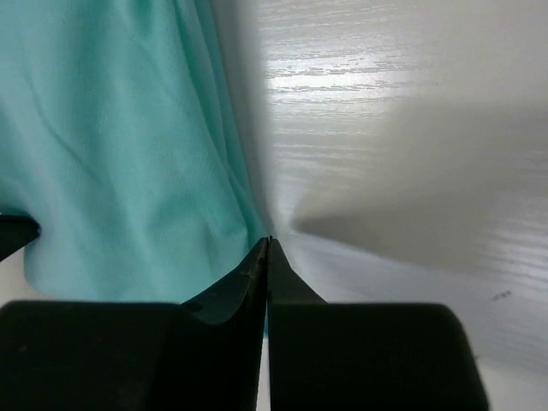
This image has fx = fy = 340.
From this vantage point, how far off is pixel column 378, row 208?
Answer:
142 mm
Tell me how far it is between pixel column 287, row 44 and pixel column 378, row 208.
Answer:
77 mm
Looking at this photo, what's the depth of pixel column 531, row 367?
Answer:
137 mm
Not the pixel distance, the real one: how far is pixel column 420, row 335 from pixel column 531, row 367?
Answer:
149 mm
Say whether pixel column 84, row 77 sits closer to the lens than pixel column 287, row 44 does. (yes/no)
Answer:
no
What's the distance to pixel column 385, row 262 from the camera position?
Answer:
150 mm
